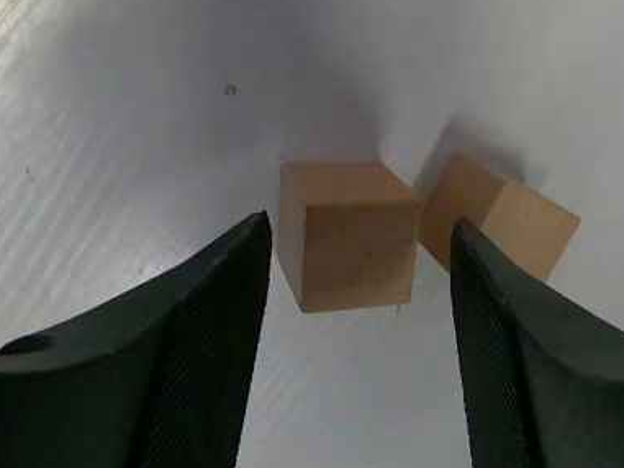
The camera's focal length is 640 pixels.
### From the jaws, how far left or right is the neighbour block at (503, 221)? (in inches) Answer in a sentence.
The left-right offset of the neighbour block at (503, 221) with respect to the end effector is 1.5 in right.

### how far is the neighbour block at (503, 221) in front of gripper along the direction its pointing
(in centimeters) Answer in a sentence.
Along the tool axis, the neighbour block at (503, 221) sits beyond the tool tip by 1.4 cm.

